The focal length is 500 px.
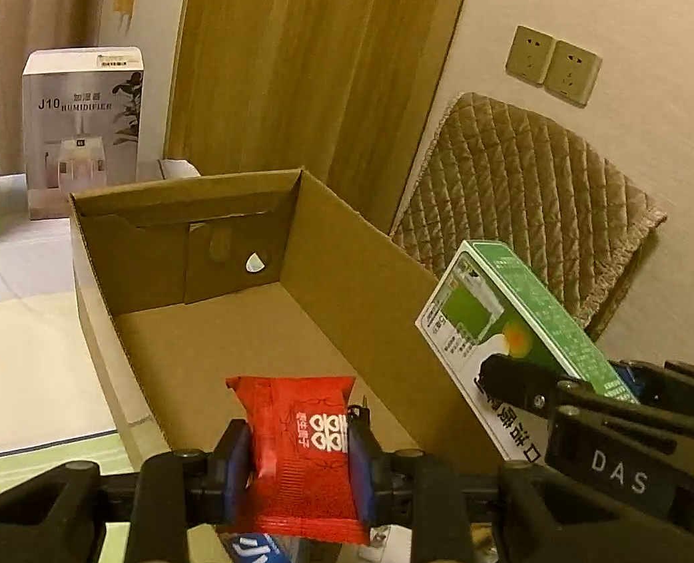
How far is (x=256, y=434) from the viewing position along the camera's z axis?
5.51 inches

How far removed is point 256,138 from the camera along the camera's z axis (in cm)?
76.6

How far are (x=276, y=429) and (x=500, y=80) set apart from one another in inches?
31.99

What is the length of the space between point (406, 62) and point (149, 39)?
0.449 metres

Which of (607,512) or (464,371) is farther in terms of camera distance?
(464,371)

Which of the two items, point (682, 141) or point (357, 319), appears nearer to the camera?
point (357, 319)

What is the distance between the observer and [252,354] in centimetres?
42.5

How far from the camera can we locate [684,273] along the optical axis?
584 mm

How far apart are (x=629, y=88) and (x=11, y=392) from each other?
821mm

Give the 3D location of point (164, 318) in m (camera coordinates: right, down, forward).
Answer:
(-0.164, 0.032, 0.427)

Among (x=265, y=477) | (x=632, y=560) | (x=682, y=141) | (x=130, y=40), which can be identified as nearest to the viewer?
(x=632, y=560)

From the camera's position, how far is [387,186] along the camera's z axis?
3.280 feet

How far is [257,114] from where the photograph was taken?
0.738 metres

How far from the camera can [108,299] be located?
0.398 meters

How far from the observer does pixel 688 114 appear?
1.768 ft

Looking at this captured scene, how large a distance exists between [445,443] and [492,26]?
0.737 meters

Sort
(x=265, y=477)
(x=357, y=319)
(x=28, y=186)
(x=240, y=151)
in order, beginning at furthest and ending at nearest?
1. (x=240, y=151)
2. (x=28, y=186)
3. (x=357, y=319)
4. (x=265, y=477)

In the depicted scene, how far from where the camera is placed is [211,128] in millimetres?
709

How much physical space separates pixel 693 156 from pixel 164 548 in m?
0.731

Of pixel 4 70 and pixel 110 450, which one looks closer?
pixel 110 450

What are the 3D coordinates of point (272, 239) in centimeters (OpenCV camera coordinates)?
(-7.1, -4.1, 47.3)

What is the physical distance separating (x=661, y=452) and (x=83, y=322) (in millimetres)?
378

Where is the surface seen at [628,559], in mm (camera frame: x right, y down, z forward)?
(42, 39, 56)
